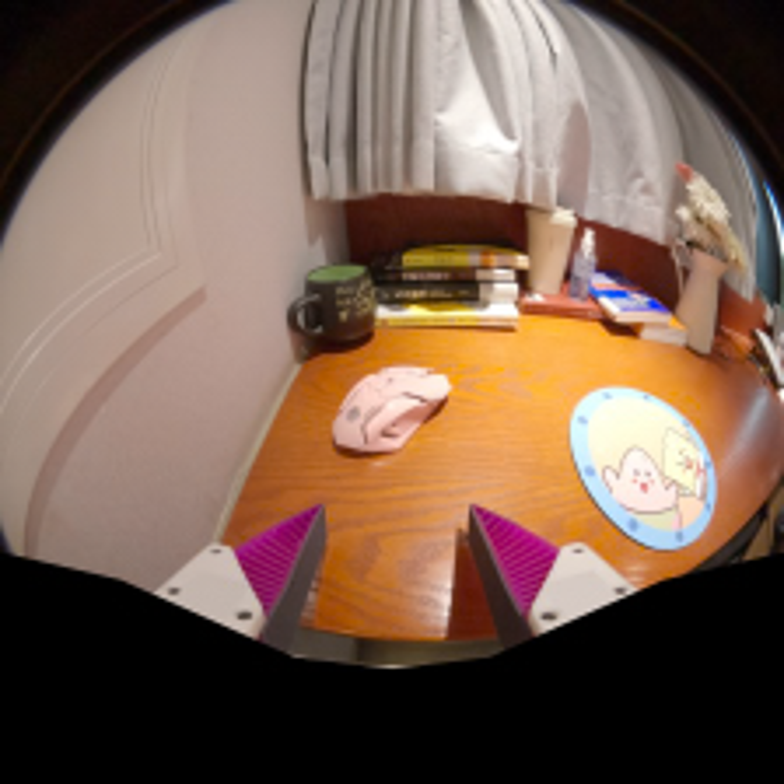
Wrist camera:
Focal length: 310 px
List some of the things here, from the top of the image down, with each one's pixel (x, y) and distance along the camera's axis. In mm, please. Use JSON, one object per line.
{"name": "white paper cup", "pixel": [551, 232], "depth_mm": 400}
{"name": "book", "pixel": [474, 257], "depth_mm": 433}
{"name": "clear spray bottle", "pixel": [582, 271], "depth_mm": 418}
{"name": "book", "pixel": [386, 274], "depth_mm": 445}
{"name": "book", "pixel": [390, 292], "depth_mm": 442}
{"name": "book", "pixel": [617, 295], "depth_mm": 428}
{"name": "book", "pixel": [530, 302], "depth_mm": 454}
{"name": "dark green mug", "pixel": [337, 306], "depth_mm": 353}
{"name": "book", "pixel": [439, 313], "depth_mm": 424}

